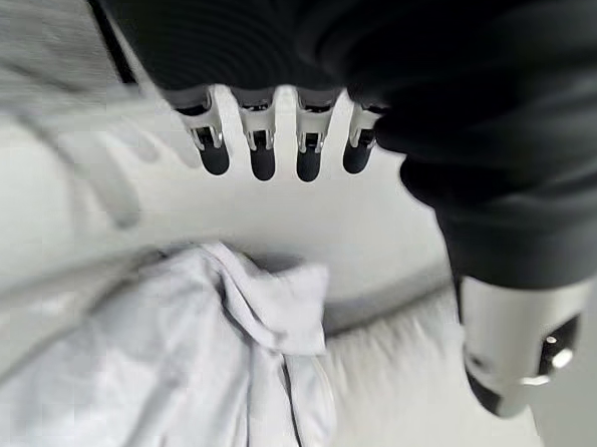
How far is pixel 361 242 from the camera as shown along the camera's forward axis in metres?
0.450

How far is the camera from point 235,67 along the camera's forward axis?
0.272 ft

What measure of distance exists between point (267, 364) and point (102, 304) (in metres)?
0.195

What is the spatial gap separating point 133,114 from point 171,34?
10.7 centimetres

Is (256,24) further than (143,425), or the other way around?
(143,425)

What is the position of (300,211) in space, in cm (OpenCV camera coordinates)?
(0.2, -1.3, 34.5)

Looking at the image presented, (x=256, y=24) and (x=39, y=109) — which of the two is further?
(x=39, y=109)

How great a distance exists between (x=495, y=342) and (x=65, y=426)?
0.886 ft

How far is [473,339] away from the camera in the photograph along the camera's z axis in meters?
0.081

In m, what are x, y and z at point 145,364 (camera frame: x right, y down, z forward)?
(-0.124, 0.115, 0.251)

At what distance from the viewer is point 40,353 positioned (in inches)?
8.73

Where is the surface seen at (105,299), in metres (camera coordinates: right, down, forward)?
(-0.159, 0.063, 0.261)

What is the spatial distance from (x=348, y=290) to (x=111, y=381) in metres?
0.324

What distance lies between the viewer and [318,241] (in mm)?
408

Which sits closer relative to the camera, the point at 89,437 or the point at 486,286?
the point at 486,286

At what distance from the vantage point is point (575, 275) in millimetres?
58

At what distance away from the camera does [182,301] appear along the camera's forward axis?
0.288 meters

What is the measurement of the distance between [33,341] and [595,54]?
1.010ft

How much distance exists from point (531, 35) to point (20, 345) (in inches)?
11.91

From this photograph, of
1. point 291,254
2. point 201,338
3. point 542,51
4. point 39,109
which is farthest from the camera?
point 291,254

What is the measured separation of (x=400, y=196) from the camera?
0.416m

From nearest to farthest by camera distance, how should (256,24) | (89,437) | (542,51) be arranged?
(542,51)
(256,24)
(89,437)

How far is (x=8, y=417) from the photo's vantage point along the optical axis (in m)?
0.196
